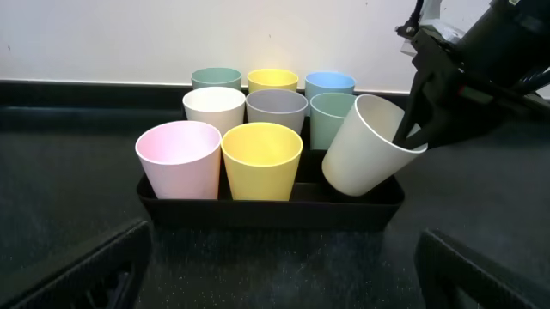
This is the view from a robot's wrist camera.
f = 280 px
the cream cup located at [365, 148] along-axis offset from the gripper tips (inches): 5.9
remaining stroke from fingertips to the yellow cup located at [262, 159] (inches): 7.7
the black tray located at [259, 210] horizontal offset from tool tip (inches; use signs: + is right): -0.7
